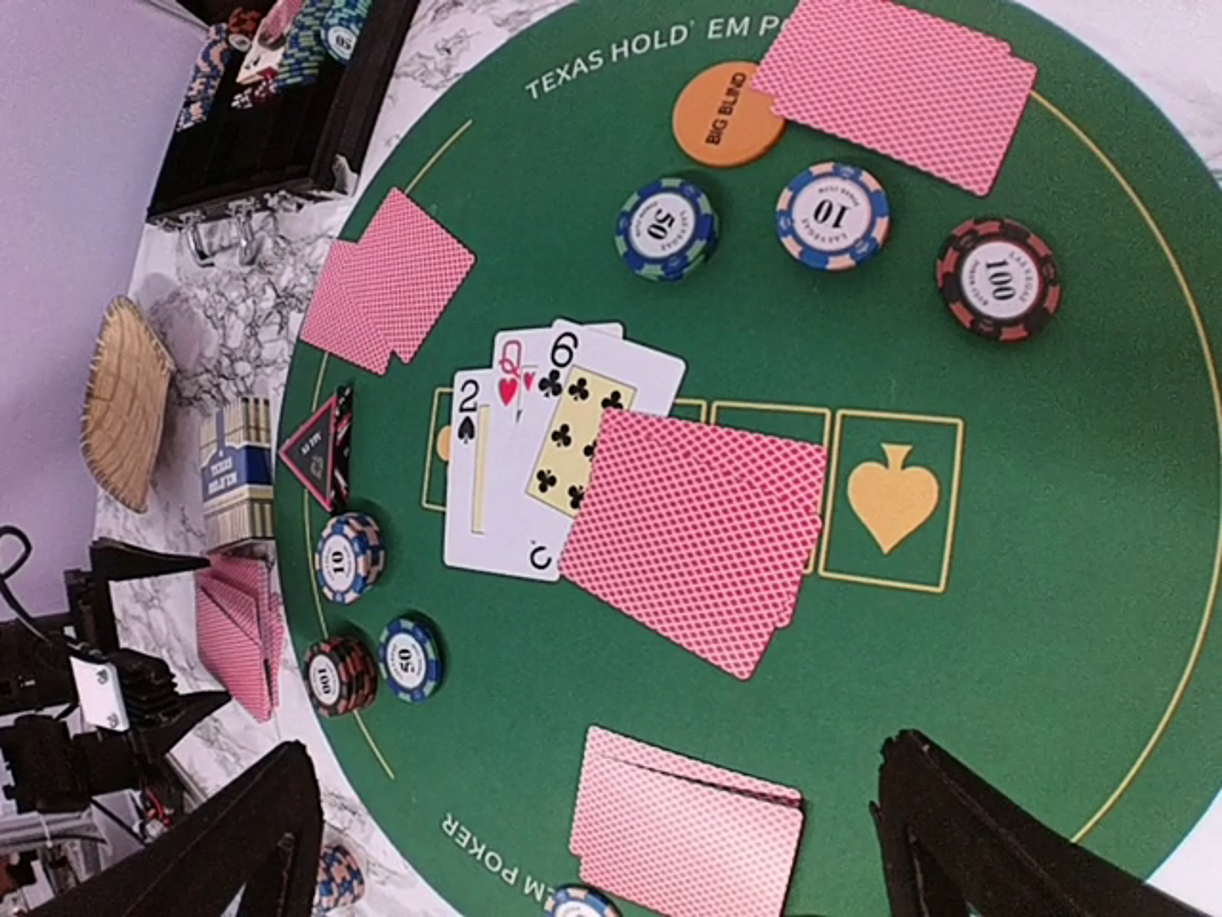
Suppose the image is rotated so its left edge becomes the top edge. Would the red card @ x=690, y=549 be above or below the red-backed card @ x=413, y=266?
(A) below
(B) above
A
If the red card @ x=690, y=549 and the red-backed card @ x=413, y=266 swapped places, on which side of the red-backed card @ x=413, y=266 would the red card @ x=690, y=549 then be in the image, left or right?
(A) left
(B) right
A
